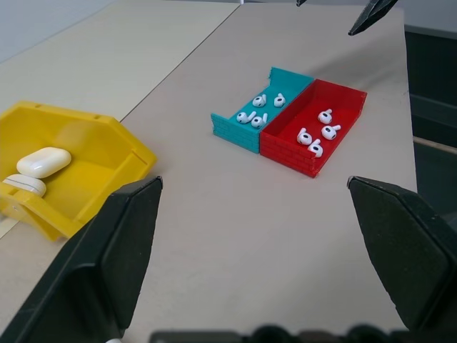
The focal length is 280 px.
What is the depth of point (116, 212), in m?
0.070
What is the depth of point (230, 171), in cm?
29.5
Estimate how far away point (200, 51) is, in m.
0.507
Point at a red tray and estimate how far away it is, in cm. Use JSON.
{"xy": [323, 96], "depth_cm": 37.1}
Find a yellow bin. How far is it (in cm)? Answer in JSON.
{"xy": [110, 158], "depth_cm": 30.1}
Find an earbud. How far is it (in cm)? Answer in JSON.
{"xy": [329, 131], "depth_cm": 31.7}
